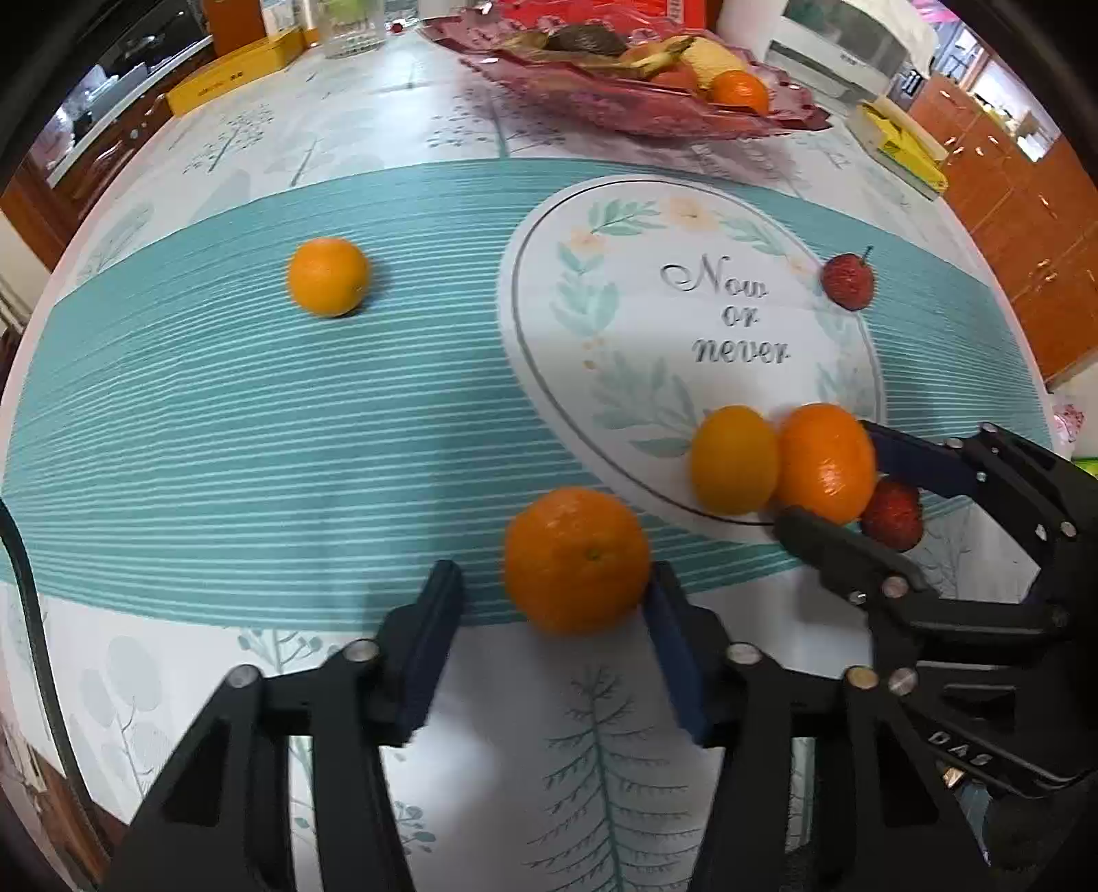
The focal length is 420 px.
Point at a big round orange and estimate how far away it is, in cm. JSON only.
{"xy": [577, 556], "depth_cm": 9.8}
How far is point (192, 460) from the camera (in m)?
0.126
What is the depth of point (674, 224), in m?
0.185
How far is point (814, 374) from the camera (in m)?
0.166
